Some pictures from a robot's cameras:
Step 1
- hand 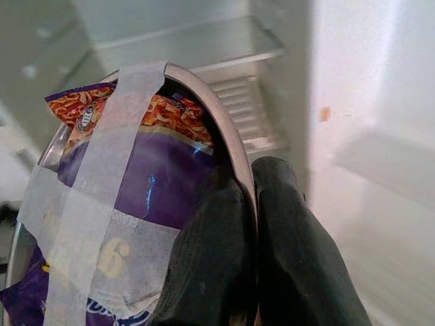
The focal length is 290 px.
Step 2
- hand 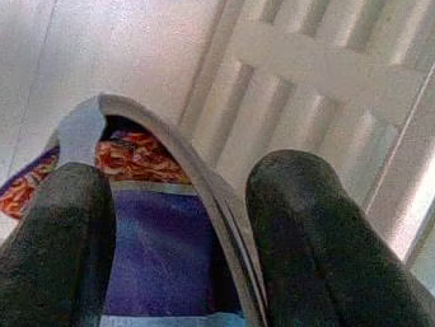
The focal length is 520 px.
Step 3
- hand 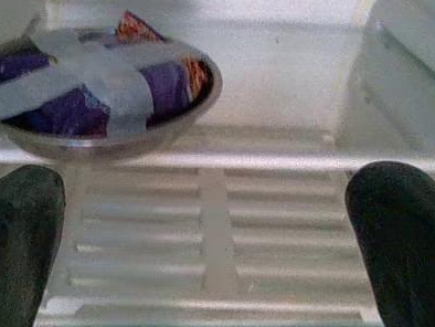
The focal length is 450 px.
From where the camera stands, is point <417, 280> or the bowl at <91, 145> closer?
point <417, 280>
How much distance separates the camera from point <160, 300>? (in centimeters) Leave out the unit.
35.9
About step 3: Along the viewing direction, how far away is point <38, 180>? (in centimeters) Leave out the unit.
8.8
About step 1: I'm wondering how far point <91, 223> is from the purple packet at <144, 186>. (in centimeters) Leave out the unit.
2.6
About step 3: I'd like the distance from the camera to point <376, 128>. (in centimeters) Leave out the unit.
47.6
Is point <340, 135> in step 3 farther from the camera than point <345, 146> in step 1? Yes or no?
Yes
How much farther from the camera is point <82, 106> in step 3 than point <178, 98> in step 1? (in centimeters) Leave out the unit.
12.8
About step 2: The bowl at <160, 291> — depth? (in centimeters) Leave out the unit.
11.0
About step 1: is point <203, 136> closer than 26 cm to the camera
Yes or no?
Yes
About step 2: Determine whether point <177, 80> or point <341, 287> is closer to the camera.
point <341, 287>
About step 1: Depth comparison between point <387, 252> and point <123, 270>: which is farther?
point <387, 252>
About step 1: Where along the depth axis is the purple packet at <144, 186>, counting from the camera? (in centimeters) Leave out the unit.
10.5
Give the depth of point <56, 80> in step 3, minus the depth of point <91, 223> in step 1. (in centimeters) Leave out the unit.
14.3
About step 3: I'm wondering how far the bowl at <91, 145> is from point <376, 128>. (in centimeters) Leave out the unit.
33.9
